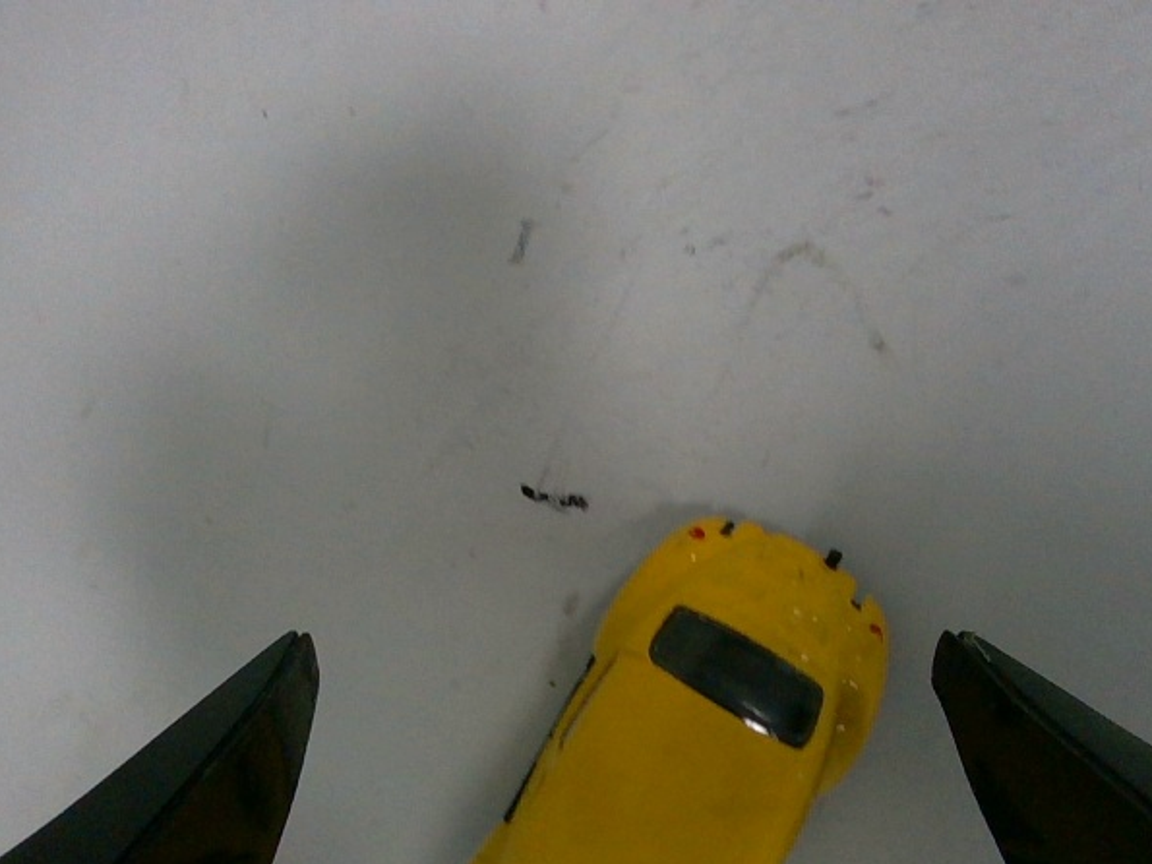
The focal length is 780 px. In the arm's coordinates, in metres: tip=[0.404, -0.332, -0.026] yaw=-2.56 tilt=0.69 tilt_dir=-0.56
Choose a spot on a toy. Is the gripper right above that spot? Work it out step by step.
Toy: at (692, 758)
Spot straight below the gripper: (643, 625)
Gap right in the picture: about 0.008 m
Gap up in the picture: about -0.019 m
Picture right, in the arm's axes = (cos(yaw), sin(yaw)) = (cos(-2.56), sin(-2.56)) = (-0.836, -0.549)
Picture up, in the arm's axes = (-sin(yaw), cos(yaw)) = (0.549, -0.836)
Move = gap right * picture right + gap up * picture up = 0.008 * (-0.836, -0.549) + (-0.019) * (0.549, -0.836) = (-0.017, 0.011) m
New position = tip + move = (0.404, -0.332) + (-0.017, 0.011) = (0.387, -0.321) m
Distance to move = sqrt((-0.017)^2 + 0.011^2) = 0.02025 m
Lined up (within 0.02 m)? 0.02025 >= 0.02, so no
